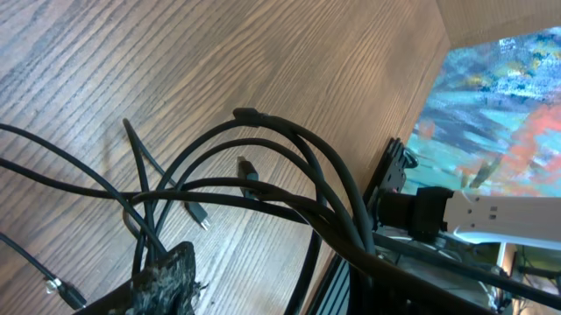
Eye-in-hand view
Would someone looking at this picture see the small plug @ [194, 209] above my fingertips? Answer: Yes.
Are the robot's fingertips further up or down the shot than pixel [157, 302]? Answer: The robot's fingertips are further up in the shot.
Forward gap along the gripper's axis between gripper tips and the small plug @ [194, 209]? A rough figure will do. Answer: About 19 cm.
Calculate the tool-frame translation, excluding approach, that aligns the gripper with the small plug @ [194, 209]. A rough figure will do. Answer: You'd move 10 cm to the left and 12 cm down.
